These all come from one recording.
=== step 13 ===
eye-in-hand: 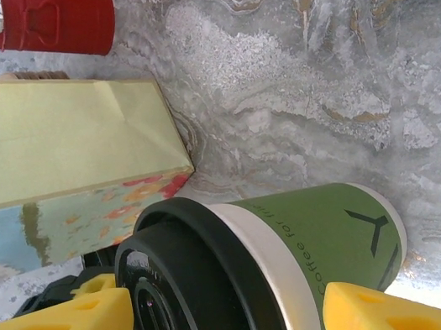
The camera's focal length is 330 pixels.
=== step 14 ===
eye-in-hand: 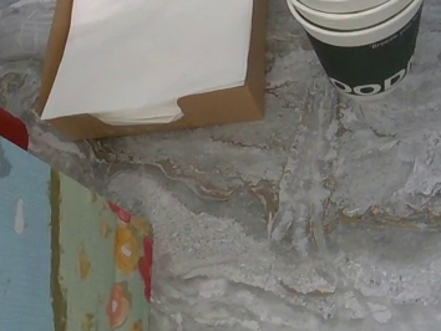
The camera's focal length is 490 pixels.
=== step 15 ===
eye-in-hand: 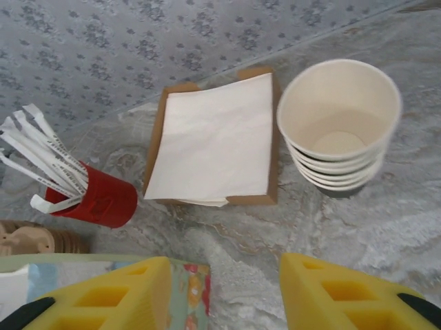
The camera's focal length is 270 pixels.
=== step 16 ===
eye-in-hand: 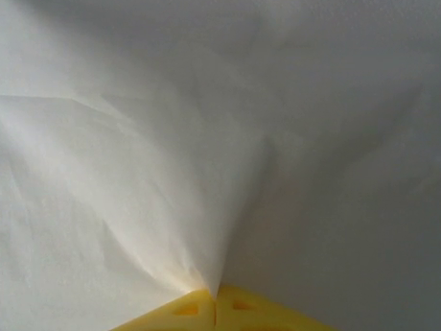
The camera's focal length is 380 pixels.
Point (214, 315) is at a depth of 76 mm.
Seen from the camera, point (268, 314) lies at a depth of 75 mm.
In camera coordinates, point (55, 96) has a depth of 116 mm.
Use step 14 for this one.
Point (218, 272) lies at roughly 396 mm from the camera.
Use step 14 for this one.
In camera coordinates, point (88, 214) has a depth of 332 mm.
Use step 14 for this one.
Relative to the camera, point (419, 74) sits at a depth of 407 mm.
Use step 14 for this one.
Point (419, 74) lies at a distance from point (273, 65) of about 120 mm.
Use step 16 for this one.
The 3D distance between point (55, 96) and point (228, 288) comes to 78 mm.
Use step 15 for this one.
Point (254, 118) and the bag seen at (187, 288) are 260 mm apart.
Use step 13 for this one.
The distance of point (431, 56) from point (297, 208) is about 95 mm.
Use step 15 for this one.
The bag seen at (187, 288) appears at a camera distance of 341 mm.
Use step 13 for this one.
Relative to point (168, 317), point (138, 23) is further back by 243 mm.
